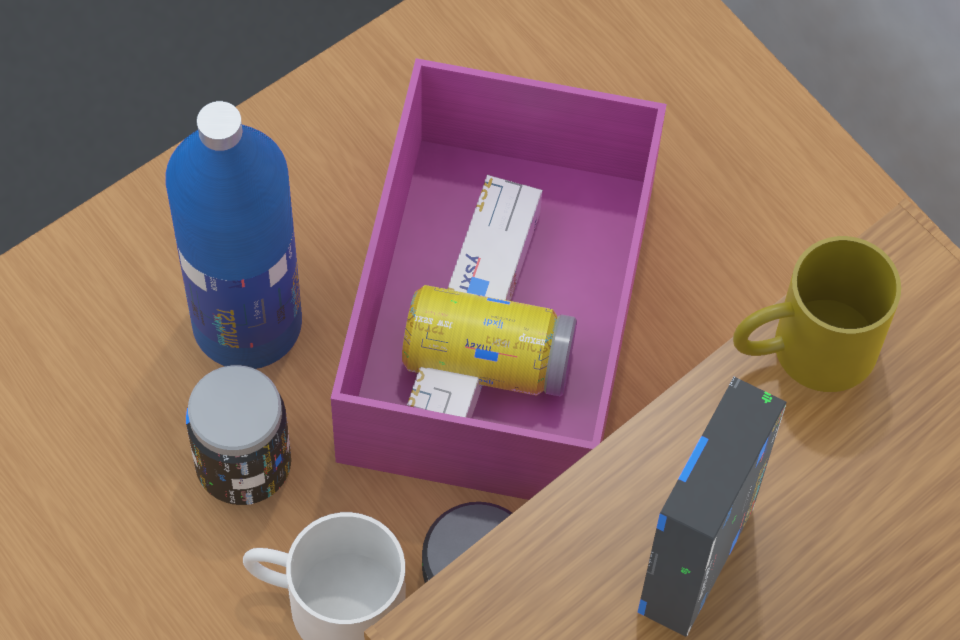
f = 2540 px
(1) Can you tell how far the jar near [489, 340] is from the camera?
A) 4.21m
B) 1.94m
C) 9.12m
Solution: B)
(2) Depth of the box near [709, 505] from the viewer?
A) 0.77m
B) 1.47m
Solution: B)
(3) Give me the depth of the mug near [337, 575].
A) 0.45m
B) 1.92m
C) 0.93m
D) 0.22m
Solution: B)
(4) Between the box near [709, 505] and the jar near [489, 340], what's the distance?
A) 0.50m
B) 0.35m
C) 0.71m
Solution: A)
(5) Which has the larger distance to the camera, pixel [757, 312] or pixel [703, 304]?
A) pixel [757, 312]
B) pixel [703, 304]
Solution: B)
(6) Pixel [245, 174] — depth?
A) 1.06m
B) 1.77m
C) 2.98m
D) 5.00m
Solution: B)
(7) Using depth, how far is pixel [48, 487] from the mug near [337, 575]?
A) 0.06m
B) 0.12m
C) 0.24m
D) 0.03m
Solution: C)
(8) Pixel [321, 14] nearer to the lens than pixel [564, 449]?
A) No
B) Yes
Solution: A)
